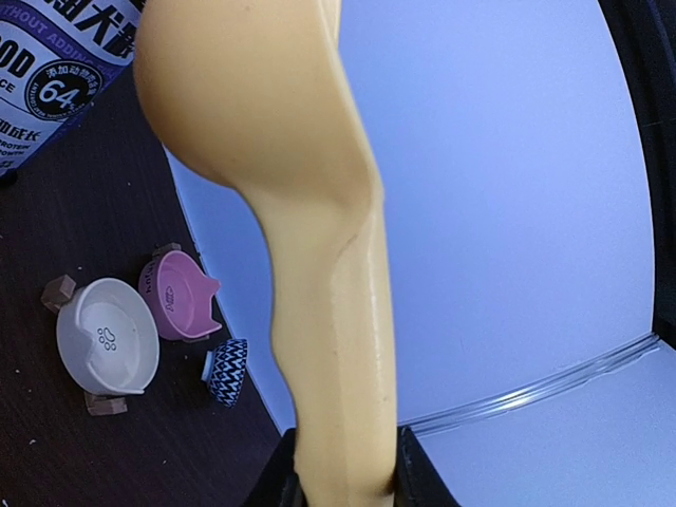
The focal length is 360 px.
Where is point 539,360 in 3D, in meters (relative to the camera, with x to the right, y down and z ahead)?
(0.430, 0.241, 0.682)

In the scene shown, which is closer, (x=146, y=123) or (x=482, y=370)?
(x=146, y=123)

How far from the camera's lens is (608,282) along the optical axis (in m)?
0.631

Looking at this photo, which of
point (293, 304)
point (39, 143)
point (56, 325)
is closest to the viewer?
point (293, 304)

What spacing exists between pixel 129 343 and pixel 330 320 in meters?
0.399

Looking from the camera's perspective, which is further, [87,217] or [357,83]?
[357,83]

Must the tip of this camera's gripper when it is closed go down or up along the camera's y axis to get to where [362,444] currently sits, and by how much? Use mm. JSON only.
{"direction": "up", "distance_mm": 18}

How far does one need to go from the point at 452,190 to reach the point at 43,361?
64.6 cm

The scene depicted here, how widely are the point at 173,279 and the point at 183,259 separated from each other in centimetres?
3.3

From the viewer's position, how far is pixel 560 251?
626mm

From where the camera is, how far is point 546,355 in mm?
679

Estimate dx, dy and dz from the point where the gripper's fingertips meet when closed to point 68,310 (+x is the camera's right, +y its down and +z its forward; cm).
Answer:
(-27.0, 0.3, 18.3)

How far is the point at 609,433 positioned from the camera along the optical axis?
49.1 centimetres

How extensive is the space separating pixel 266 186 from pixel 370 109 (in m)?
0.593

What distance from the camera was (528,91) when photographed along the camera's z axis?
56.0 cm

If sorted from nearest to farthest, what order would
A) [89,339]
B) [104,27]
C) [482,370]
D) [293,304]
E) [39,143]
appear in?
[293,304] → [104,27] → [39,143] → [89,339] → [482,370]

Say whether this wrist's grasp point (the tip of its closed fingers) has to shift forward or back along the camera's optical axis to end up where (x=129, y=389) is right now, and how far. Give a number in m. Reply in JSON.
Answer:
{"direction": "forward", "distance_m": 0.220}

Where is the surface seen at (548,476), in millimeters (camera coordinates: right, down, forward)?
(363, 400, 475)

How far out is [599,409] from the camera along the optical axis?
1.841 ft

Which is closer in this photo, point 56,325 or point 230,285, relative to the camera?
point 56,325

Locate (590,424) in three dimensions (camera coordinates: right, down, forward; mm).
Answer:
(493, 345, 538)

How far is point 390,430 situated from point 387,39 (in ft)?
2.129

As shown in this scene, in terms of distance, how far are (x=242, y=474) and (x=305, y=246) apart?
0.630 meters

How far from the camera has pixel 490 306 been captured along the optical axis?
2.170 ft

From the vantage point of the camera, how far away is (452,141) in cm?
59.6

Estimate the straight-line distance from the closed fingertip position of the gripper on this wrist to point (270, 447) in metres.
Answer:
0.685

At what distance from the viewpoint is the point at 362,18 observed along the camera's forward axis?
0.553 meters
